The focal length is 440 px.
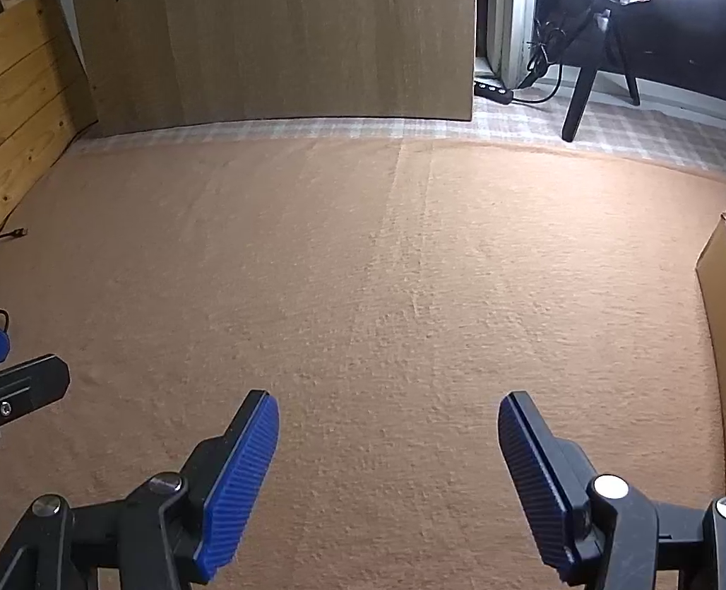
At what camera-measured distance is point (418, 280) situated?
0.316m

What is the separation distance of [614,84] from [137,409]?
0.693m

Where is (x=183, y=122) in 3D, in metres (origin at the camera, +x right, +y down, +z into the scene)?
(-0.275, -0.258, 0.582)

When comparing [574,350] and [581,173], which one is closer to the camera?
[574,350]

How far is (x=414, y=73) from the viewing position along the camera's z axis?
46.7cm

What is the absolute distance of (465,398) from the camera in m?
0.253

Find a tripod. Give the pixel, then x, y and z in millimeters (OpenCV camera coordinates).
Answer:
(583, 97), at (254, -228, 420)

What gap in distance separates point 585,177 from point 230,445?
0.409 metres

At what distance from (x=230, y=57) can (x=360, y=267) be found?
386mm

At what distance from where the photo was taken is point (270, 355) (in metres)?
0.286

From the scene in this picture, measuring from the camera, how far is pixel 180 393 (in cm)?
27.2

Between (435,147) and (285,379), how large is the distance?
282mm

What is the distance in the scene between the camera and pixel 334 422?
25.2 centimetres

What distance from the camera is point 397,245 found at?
339mm

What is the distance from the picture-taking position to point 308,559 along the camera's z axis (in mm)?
201

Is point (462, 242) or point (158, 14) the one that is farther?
point (158, 14)

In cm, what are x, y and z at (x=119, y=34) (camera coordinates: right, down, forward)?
(-37.5, -38.8, 49.6)

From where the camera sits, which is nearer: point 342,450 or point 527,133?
point 342,450
